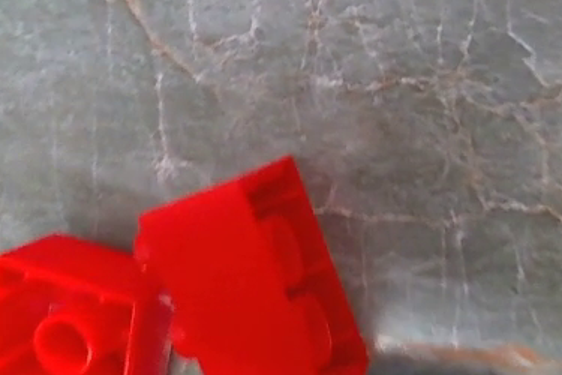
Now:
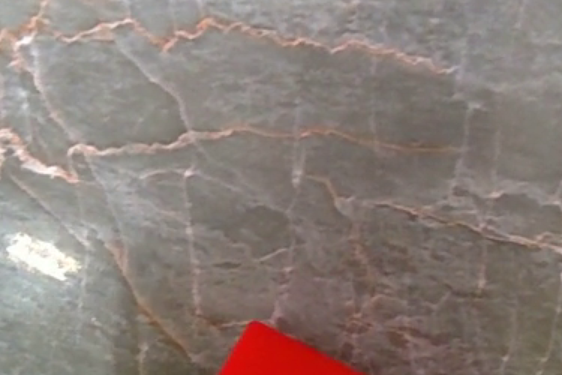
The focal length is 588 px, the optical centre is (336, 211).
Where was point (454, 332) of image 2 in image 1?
[394, 12]
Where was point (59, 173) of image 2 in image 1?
out of view
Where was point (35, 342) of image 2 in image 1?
[80, 90]
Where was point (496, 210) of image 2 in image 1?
out of view
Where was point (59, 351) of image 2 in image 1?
[98, 94]
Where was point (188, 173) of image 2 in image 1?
out of view
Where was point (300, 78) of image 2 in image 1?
out of view
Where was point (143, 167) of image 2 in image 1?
out of view
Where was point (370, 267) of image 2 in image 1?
out of view
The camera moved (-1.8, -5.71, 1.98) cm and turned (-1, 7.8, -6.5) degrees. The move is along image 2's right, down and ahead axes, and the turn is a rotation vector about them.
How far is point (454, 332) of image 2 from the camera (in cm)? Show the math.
Same point in image 1: (394, 12)
Lens distortion: small
With the camera's turn undone = (394, 12) rotated by (1, -7.8, 6.5) degrees = (337, 5)
Disparity in y = 5 − 332 = -327 px
Pixels from centre = 5 − 211 = -206 px
Depth = (focal length × move down − pixels from centre × move ahead) / disparity = (588 × (-5.71) − (-206) × 1.98) / (-327) = (-3357.48 − (-407.88)) / (-327) = -2949.6 / (-327) = 9.0 cm
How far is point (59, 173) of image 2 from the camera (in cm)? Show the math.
Same point in image 1: out of view, so can't triangulate
Estimated depth ≈ 9.0 cm
